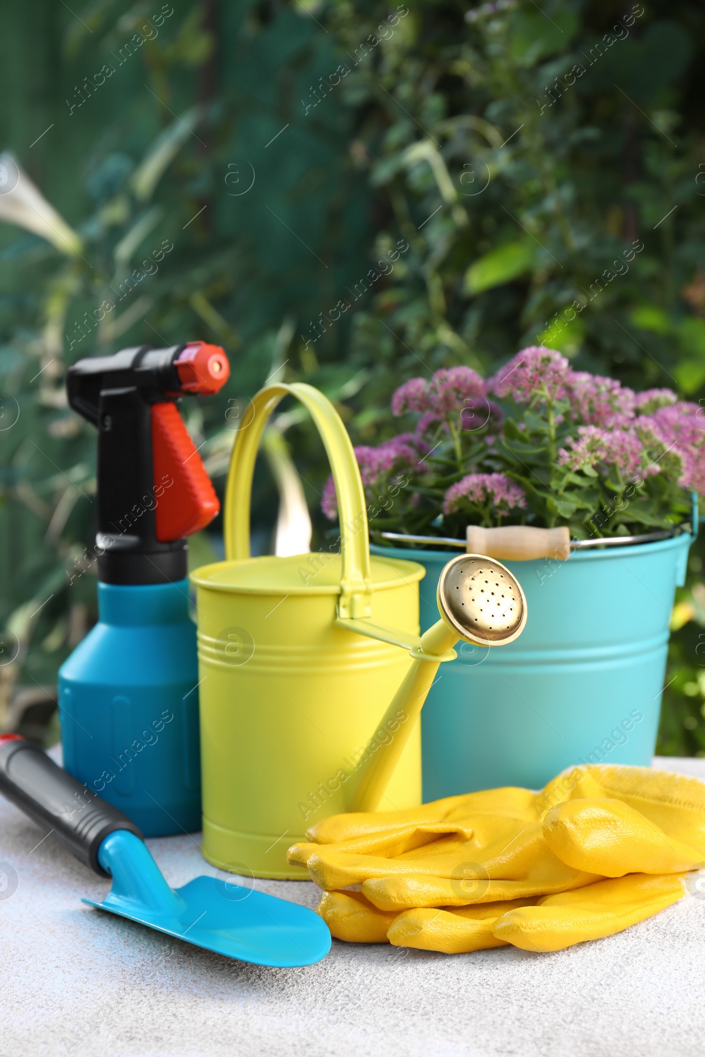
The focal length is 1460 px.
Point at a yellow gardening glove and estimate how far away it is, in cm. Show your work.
Pixel: (441, 853)
Edge pixels: (289, 855), (597, 874)
Size in pixels = sqrt((597 - 289)**2 + (874 - 855)**2) = 309 px
Actual size ~ 16.3 cm
Distance from the camera = focal length * actual size / size in pixels = 1460 * 16.3 / 309 = 77.0 cm
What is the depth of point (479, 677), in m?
0.864
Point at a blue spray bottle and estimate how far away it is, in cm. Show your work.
Pixel: (139, 587)
Edge pixels: (135, 823), (148, 346)
Size in pixels = sqrt((148 - 135)**2 + (823 - 346)**2) = 477 px
Actual size ~ 28.4 cm
Distance from the camera = focal length * actual size / size in pixels = 1460 * 28.4 / 477 = 86.9 cm
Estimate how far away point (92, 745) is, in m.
0.867
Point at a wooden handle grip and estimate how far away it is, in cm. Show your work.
Pixel: (519, 542)
Edge pixels: (467, 540), (570, 543)
Size in pixels = sqrt((570 - 467)**2 + (543 - 540)**2) = 103 px
Actual size ~ 5.8 cm
Distance from the camera = focal length * actual size / size in pixels = 1460 * 5.8 / 103 = 82.2 cm
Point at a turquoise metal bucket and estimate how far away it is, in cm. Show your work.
Pixel: (554, 669)
Edge pixels: (424, 783), (690, 542)
Size in pixels = sqrt((690 - 424)**2 + (783 - 542)**2) = 359 px
Actual size ~ 21.4 cm
Distance from the camera = focal length * actual size / size in pixels = 1460 * 21.4 / 359 = 87.0 cm
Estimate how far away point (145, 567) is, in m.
0.872
